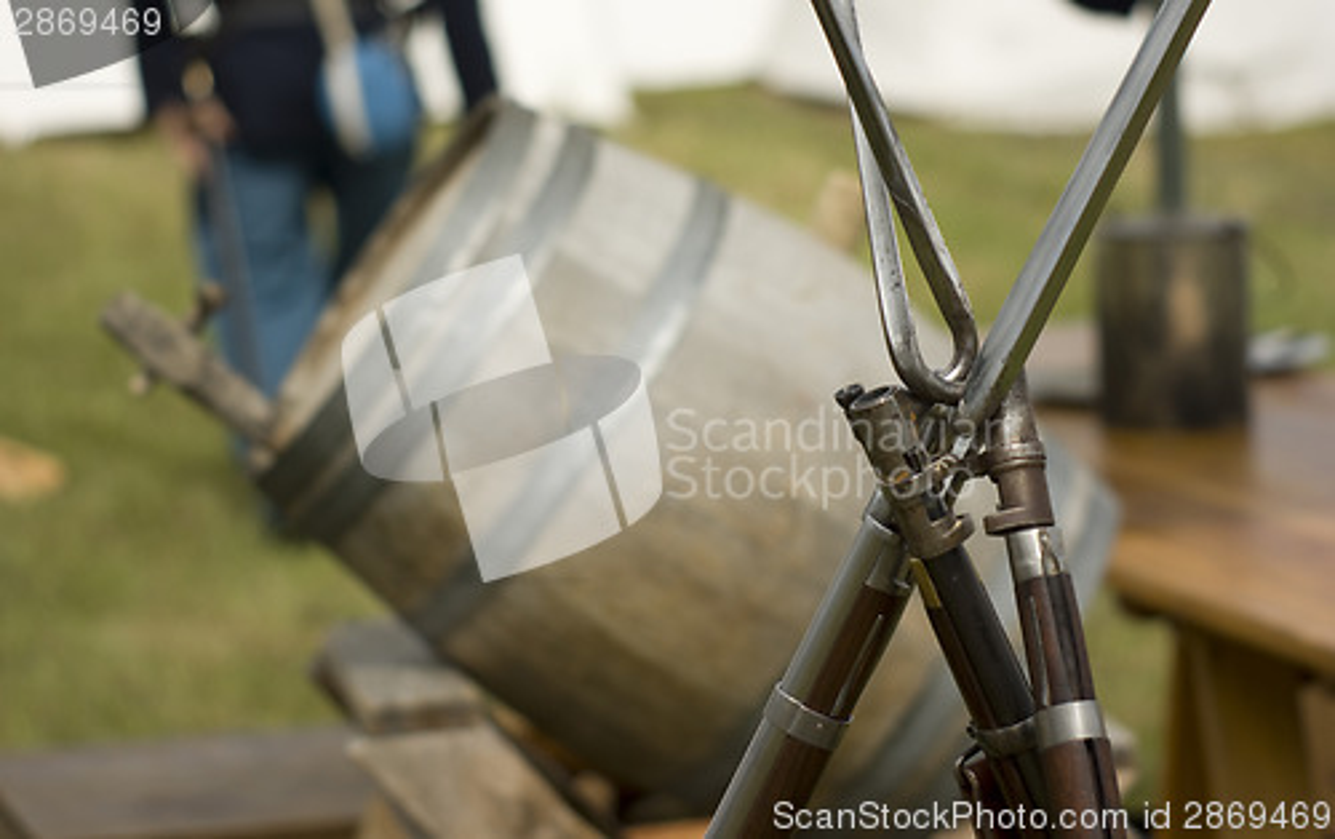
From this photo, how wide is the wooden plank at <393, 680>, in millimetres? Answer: The estimated width of the wooden plank at <393, 680> is 112 mm.
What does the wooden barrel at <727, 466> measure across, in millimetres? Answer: The physical width of the wooden barrel at <727, 466> comes out to 522 mm.
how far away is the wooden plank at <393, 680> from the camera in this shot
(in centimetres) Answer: Looking through the camera, the wooden plank at <393, 680> is about 336.5 cm away.
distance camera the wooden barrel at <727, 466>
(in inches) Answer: The wooden barrel at <727, 466> sits 111.3 in from the camera.
